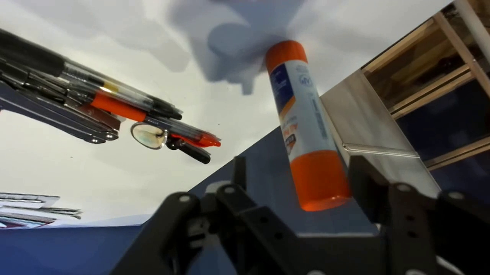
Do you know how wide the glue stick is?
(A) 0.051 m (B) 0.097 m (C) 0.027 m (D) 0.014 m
C
